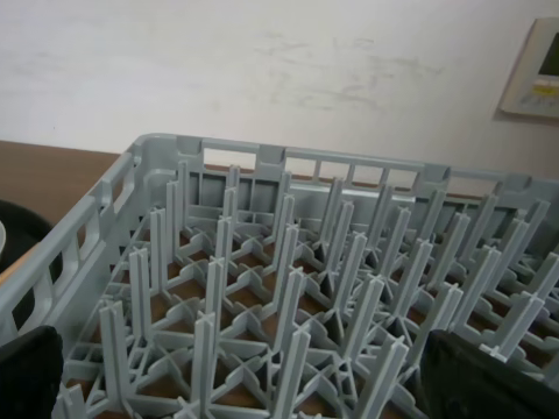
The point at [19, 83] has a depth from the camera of 22 in.
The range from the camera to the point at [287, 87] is 22 in.
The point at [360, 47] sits 21 in from the camera.
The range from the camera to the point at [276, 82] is 22 in.
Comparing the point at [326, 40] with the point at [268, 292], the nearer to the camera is the point at [268, 292].
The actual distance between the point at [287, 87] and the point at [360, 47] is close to 5 in.
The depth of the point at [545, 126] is 23 in.
